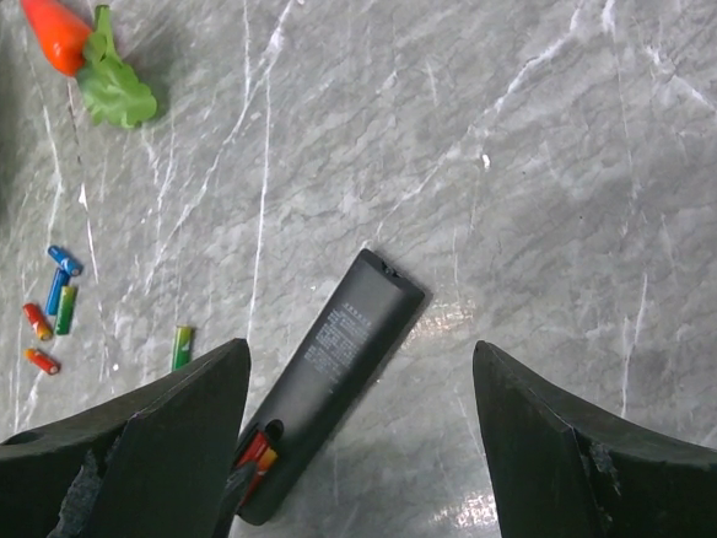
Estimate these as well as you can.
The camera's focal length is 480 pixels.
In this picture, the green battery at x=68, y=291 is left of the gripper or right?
left

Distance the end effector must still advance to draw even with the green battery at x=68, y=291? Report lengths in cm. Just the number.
18.6

